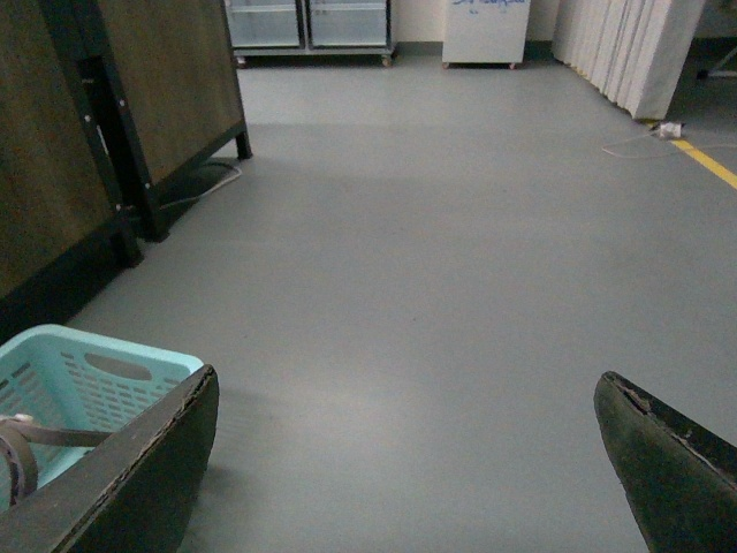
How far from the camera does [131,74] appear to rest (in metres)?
1.071

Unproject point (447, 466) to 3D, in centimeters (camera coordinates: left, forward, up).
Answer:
(-11.5, 67.2, -27.1)

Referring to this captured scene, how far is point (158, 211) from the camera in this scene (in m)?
1.209

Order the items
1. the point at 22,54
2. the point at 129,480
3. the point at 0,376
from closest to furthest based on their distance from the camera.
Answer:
the point at 129,480, the point at 0,376, the point at 22,54

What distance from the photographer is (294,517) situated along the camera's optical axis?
2.015ft

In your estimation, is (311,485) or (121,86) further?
(121,86)

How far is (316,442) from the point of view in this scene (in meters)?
0.708

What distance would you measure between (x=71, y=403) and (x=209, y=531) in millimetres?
263

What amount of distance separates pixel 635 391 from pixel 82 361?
0.668m

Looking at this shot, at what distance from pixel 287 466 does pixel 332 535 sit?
12.4 cm

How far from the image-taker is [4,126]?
2.581 ft

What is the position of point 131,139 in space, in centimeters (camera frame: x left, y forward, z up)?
(56.1, 107.7, 33.6)

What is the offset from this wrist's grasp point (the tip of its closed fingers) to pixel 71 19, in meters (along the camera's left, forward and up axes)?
(0.604, 0.812, 0.550)

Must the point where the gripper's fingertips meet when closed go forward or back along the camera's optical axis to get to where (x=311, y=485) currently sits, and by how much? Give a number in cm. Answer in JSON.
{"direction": "forward", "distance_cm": 55.2}

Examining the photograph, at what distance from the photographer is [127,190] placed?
3.714 feet

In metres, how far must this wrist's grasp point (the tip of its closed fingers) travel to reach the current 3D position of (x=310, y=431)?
0.669

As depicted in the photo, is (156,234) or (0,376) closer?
(0,376)

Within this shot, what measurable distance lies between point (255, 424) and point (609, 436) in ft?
2.340

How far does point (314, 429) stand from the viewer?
2.394 ft

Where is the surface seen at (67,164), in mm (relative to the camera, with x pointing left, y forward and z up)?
(608, 916, 238)

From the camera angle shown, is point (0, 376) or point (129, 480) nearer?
point (129, 480)

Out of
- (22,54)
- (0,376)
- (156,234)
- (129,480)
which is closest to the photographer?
(129,480)

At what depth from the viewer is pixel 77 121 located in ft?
3.078

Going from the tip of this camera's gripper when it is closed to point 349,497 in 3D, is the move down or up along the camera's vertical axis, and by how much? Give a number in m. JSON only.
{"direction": "down", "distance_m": 0.277}

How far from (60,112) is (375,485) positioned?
913 millimetres

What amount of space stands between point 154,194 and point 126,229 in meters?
0.137

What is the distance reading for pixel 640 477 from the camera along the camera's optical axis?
0.084 m
